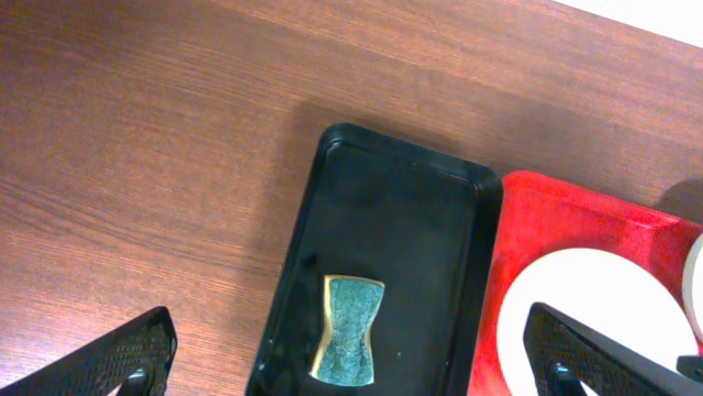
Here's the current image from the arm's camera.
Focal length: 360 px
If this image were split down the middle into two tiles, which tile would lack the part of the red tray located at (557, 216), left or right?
Left.
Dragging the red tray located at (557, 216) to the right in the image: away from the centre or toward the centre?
Away from the centre.
